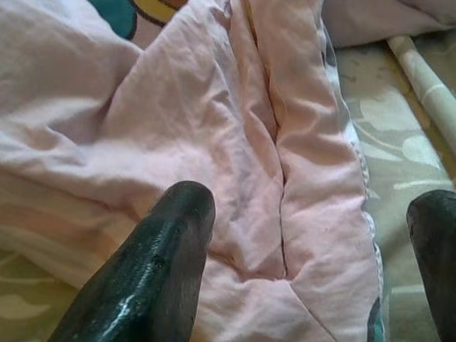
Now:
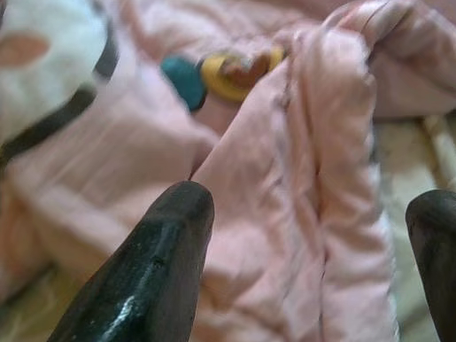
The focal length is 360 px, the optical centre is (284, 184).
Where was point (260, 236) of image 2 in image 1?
[203, 155]
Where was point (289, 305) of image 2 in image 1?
[240, 229]
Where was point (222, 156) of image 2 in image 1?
[151, 66]
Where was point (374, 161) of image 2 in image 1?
[331, 63]
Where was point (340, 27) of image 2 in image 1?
out of view
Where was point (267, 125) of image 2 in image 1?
[205, 34]
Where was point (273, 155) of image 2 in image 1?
[213, 66]
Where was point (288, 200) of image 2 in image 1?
[234, 115]
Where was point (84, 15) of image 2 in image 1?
out of view
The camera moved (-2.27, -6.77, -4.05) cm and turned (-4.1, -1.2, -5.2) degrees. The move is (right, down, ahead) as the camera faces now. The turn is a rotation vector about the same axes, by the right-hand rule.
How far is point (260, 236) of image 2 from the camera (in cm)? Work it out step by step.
Match in image 1: (203, 155)
Lens distortion: small
With the camera's turn undone = (203, 155) rotated by (4.1, 1.2, 5.2) degrees = (214, 122)
Parallax in y = 122 - 236 = -114 px
Pixels from centre = 122 - 184 = -62 px
Depth = (focal length × move down - pixels from centre × move ahead) / parallax = (360 × (-6.77) - (-62) × (-4.05)) / (-114) = (-2437.2 - 251.1) / (-114) = -2688.3 / (-114) = 23.6 cm
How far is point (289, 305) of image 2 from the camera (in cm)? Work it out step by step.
Match in image 1: (240, 229)
Lens distortion: small
With the camera's turn undone = (240, 229) rotated by (4.1, 1.2, 5.2) degrees = (245, 199)
Parallax in y = 199 - 305 = -106 px
Pixels from centre = 199 - 184 = 15 px
Depth = (focal length × move down - pixels from centre × move ahead) / parallax = (360 × (-6.77) - 15 × (-4.05)) / (-106) = (-2437.2 - (-60.75)) / (-106) = -2376.45 / (-106) = 22.4 cm
